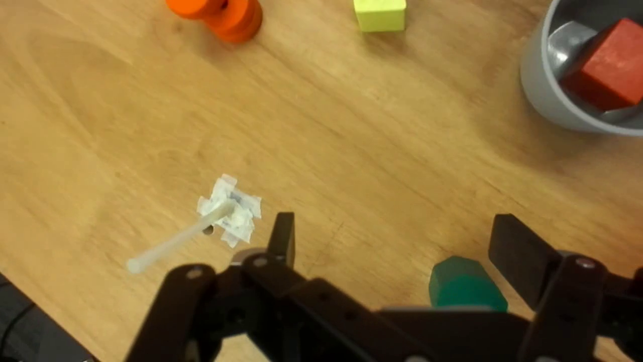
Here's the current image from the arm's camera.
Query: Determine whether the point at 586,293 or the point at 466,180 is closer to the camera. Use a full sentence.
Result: Between the point at 466,180 and the point at 586,293, the nearer to the camera turns out to be the point at 586,293.
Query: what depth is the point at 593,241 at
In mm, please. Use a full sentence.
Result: The camera sees the point at 593,241 at a depth of 222 mm.
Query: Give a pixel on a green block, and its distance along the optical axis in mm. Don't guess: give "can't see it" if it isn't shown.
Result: 467,286, 193 mm
